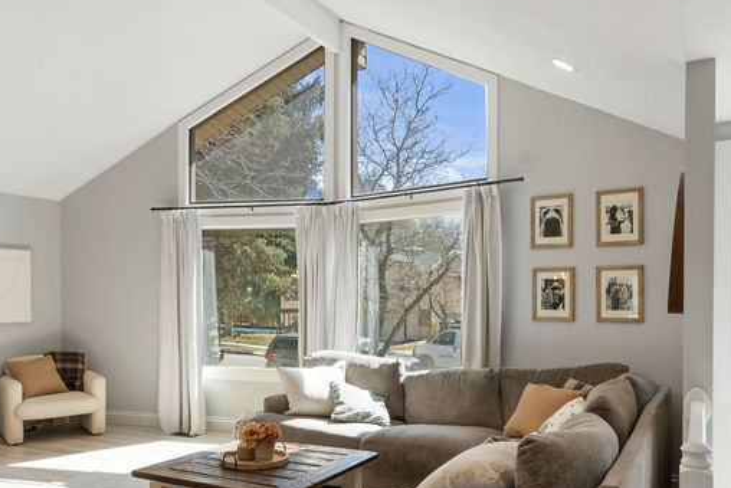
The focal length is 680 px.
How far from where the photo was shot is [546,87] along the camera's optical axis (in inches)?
194

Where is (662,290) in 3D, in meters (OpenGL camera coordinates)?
(2.10, -0.33, -4.78)

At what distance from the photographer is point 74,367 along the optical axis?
23.1 feet

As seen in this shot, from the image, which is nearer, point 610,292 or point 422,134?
point 610,292

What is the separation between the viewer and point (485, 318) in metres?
5.33

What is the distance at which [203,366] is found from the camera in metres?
6.76

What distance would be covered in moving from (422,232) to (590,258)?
1.44 meters

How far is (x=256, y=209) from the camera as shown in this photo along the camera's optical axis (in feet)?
21.8

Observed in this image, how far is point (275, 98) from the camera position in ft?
22.2

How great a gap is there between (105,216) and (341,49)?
3136 mm

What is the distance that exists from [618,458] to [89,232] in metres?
6.27

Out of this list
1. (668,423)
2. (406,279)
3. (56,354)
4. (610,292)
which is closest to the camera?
(668,423)

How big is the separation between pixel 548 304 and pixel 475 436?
1.28 metres

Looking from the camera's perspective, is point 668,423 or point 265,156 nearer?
point 668,423

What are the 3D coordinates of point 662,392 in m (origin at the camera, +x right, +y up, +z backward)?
(1.88, -0.95, -4.25)

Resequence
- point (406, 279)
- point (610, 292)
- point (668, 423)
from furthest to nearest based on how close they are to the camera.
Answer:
1. point (406, 279)
2. point (610, 292)
3. point (668, 423)

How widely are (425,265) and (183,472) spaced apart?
2.92m

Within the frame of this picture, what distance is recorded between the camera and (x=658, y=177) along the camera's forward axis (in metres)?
4.82

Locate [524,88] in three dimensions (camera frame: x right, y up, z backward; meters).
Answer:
(1.24, 1.20, -5.40)

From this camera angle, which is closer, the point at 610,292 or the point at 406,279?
the point at 610,292

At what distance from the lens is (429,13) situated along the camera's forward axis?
4084mm

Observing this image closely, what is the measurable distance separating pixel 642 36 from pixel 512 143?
2.60m

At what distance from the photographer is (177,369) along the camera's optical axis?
6667 mm
